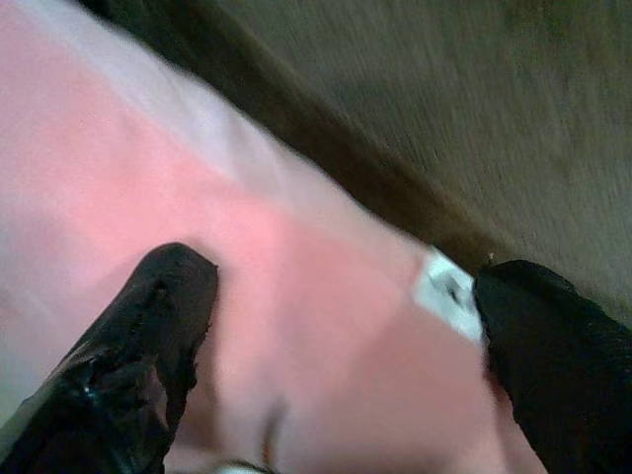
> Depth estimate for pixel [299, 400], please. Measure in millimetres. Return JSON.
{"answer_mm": 96}
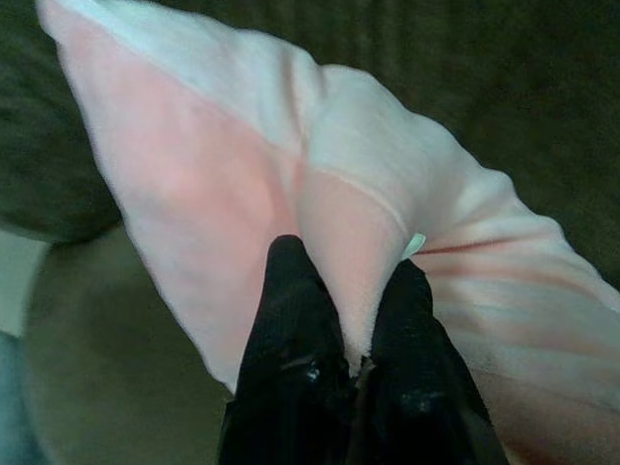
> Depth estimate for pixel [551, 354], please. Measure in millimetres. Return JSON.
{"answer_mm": 94}
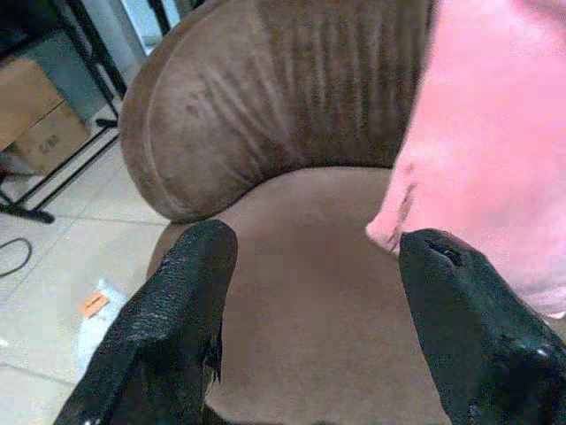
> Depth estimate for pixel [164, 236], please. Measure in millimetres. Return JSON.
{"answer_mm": 725}
